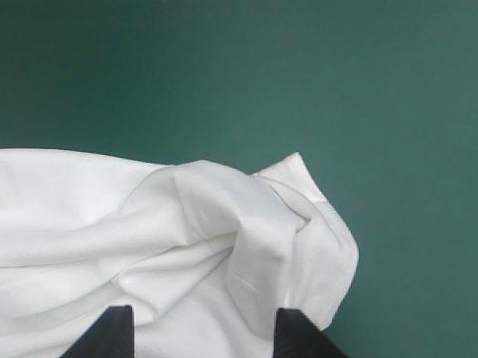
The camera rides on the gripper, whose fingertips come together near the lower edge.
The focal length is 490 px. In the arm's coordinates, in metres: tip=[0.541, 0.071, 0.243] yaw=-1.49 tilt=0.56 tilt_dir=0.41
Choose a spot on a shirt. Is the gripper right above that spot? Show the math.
Shirt: pixel (278, 228)
Going straight down, the gripper lands at: (248, 318)
Offset right in the image ≈ 0.016 m
Offset up in the image ≈ 0.042 m
Image right, in the arm's axes = (cos(yaw), sin(yaw)) = (cos(-1.49), sin(-1.49)) = (0.081, -0.997)
Image up, in the arm's axes = (-sin(yaw), cos(yaw)) = (0.997, 0.081)
Move = offset right × image right + offset up × image up = 0.016 × (0.081, -0.997) + 0.042 × (0.997, 0.081) = (0.043, -0.013) m
Target = tip + move = (0.541, 0.071) + (0.043, -0.013) = (0.584, 0.058) m
Distance to move = √(0.043² + (-0.013)²) = 0.045 m
Lined up (within 0.02 m)? 0.045 ≥ 0.02, so no
